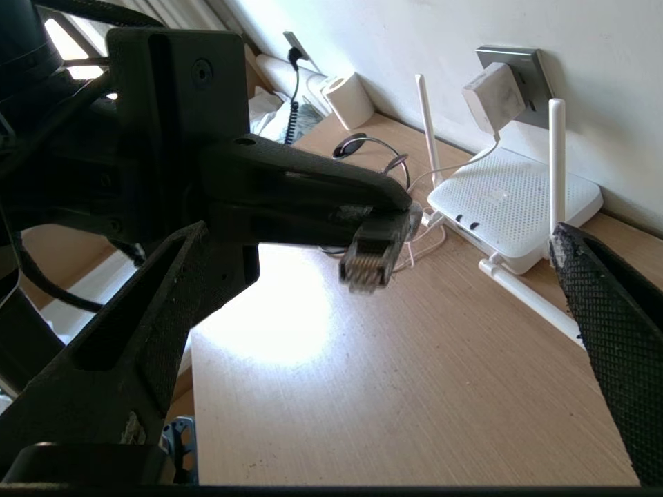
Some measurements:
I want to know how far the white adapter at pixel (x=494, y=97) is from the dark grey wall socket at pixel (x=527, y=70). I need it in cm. 4cm.
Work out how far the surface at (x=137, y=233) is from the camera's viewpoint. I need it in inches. 7in.
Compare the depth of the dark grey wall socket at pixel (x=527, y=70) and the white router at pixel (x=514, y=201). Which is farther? The white router.
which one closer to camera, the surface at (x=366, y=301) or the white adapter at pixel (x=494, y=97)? The white adapter at pixel (x=494, y=97).
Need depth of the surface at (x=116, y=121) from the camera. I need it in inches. 6in.
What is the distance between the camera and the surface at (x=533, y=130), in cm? 48cm.
